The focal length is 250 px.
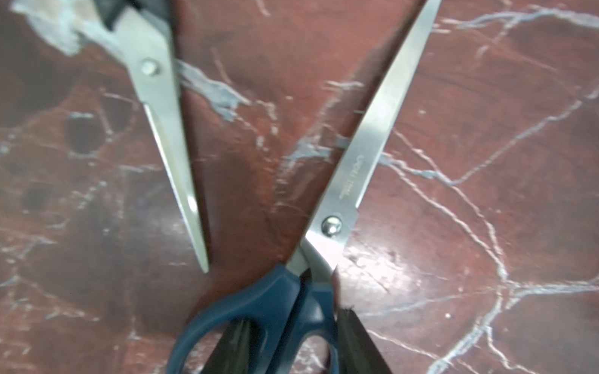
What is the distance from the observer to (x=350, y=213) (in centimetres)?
9.0

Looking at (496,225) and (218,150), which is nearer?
(218,150)

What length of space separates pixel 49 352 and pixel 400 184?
0.142 meters

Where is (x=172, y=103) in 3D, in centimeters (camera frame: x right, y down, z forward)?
(-3.7, -2.3, 7.2)

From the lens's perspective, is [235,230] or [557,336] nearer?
[235,230]

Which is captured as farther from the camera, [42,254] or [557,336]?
[557,336]

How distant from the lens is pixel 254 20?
0.238 feet

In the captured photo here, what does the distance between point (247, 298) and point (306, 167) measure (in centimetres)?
4.6

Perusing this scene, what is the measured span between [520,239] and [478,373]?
64 millimetres

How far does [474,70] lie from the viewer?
0.084 m

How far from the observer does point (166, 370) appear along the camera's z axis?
0.100 metres

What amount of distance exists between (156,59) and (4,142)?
54 millimetres

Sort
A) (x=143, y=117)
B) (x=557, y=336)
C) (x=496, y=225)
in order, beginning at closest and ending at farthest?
(x=143, y=117) → (x=496, y=225) → (x=557, y=336)

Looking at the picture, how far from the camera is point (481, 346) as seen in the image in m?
0.118

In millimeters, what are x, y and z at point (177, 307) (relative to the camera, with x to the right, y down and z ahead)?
(-46, 42, 95)

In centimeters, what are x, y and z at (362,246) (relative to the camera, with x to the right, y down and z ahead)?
(2.4, 2.1, 9.7)

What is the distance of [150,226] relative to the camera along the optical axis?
85 millimetres

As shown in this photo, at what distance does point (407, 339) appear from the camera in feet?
0.367

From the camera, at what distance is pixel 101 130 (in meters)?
0.075

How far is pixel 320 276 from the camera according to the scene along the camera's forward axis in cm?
9.1

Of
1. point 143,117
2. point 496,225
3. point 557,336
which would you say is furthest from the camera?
point 557,336

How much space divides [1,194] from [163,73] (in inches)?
2.56
